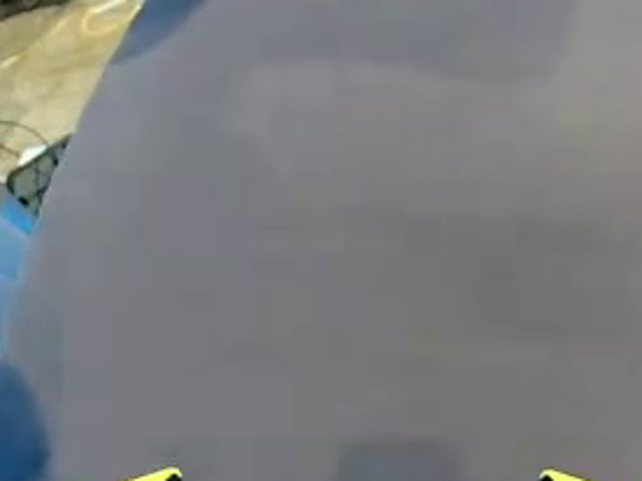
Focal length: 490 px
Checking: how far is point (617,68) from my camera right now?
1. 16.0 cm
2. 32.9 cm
2
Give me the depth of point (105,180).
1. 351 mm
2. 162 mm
1
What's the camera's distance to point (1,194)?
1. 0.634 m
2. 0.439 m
1
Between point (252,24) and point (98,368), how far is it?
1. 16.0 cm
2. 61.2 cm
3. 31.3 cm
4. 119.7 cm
3
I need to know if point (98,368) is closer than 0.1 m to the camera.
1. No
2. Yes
1
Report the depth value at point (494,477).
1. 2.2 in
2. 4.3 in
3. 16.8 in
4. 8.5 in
4
